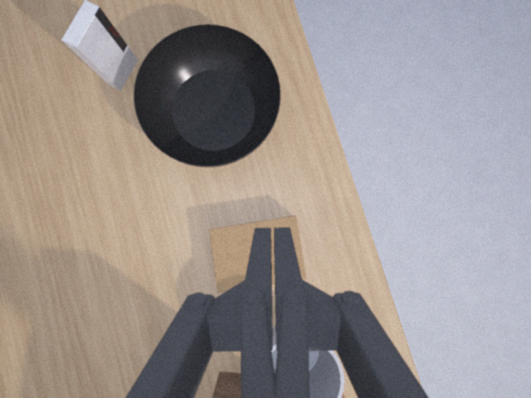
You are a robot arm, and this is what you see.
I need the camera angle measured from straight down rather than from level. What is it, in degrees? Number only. 5
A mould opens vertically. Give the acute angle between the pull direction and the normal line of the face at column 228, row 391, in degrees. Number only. 90
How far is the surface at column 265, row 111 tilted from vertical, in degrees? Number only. 40
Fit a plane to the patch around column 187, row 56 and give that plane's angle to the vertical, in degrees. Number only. 38
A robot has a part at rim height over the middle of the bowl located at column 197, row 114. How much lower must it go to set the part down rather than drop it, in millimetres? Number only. 54
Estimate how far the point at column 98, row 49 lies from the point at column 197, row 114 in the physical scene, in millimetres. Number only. 134
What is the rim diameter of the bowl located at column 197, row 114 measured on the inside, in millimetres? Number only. 173
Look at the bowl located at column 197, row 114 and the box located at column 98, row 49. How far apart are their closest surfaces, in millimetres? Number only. 37
